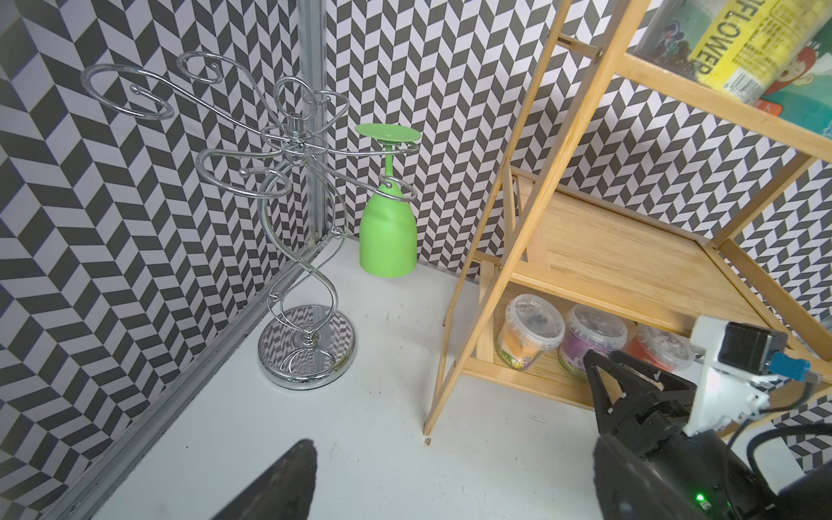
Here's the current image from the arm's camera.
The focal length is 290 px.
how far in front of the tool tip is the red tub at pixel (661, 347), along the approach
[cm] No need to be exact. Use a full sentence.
Projected onto the approach axis, the distance from the fingertips to the red tub at pixel (661, 347) comes to 22 cm.
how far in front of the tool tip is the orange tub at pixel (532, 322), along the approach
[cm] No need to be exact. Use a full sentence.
Projected onto the approach axis, the distance from the fingertips to the orange tub at pixel (532, 322) comes to 22 cm.
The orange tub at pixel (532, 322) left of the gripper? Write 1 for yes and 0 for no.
0
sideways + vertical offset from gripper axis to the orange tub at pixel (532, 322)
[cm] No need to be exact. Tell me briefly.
Move 11 cm to the right and 11 cm down.
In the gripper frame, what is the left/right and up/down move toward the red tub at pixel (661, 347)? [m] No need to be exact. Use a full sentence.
The gripper should go 0.27 m to the right and 0.14 m down.
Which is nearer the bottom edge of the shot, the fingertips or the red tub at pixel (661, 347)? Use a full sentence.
The fingertips are nearer the bottom of the shot than the red tub at pixel (661, 347).
